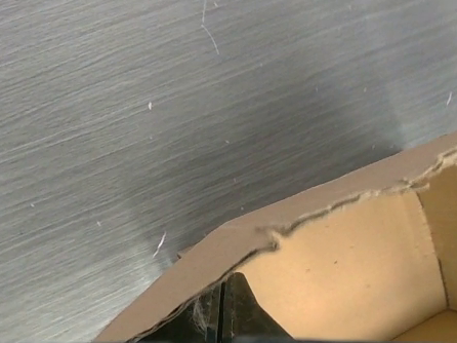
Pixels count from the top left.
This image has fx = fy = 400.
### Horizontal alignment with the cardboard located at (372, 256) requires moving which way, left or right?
right

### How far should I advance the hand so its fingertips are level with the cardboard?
around 15.5 cm

